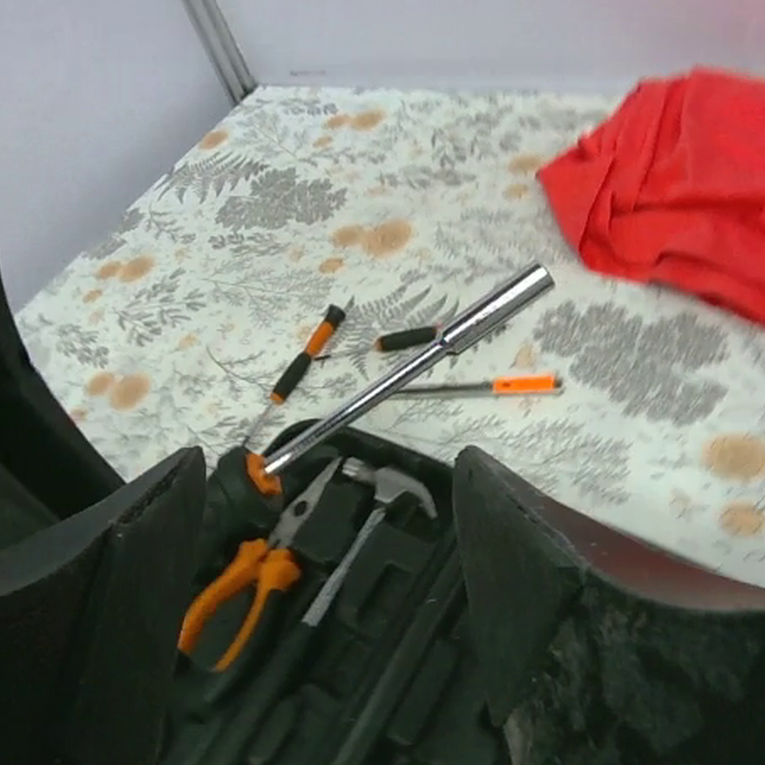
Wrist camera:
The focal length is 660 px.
Prompt: hey which is nearer the gripper tips, the black case at column 385, row 703 or the screwdriver at column 296, row 372?
Response: It's the black case that's closer.

